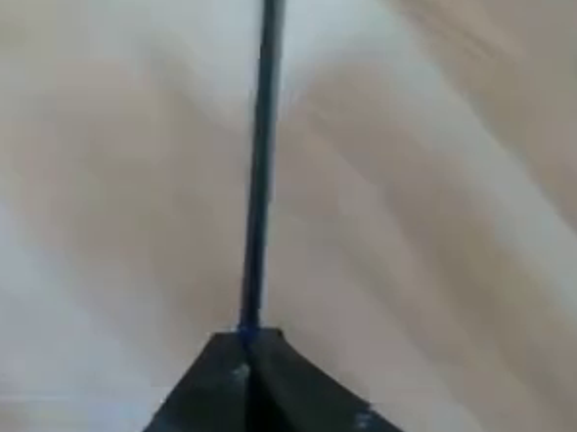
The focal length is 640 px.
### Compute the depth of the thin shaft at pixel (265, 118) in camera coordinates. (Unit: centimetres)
13.0 centimetres

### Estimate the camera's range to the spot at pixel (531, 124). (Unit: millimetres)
137 millimetres

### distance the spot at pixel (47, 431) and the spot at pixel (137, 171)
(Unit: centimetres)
6.1 centimetres

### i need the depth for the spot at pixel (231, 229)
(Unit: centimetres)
13.1 centimetres

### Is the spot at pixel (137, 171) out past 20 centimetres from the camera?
No

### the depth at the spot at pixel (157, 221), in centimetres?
12.9 centimetres

